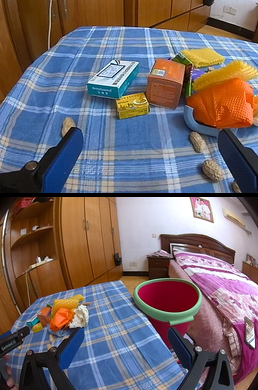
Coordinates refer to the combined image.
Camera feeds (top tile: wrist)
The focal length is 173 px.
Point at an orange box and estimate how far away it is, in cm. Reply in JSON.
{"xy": [165, 83], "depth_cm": 21.3}
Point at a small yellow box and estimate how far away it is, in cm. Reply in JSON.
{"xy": [132, 108], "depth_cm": 21.5}
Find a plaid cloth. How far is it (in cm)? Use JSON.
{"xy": [126, 190], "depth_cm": 14.5}
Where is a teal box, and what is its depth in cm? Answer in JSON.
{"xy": [113, 79], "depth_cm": 23.3}
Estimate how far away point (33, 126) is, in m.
0.188
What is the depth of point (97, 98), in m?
0.245
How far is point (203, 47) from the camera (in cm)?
40.5
